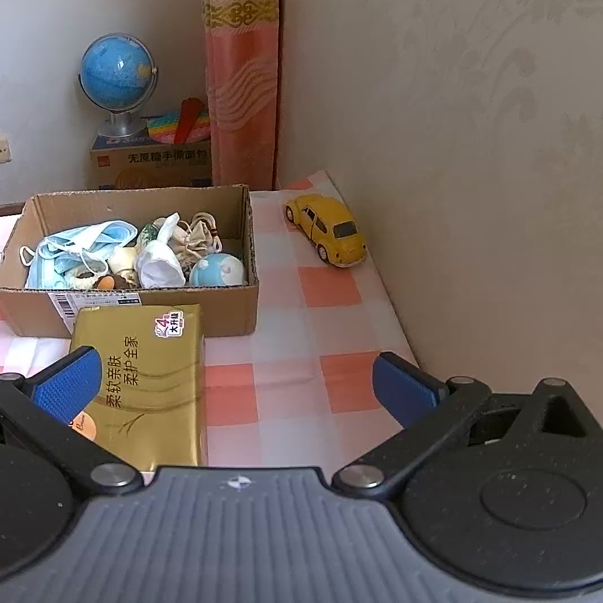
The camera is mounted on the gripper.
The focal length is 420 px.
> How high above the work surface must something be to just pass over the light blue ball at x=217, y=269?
6.3 centimetres
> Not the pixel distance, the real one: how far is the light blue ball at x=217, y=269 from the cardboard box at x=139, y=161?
81.8 centimetres
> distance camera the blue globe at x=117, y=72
95.2 centimetres
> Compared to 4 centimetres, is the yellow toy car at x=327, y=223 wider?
yes
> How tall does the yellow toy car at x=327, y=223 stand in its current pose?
4.0 centimetres
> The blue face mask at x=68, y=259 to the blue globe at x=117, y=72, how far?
76.3 centimetres
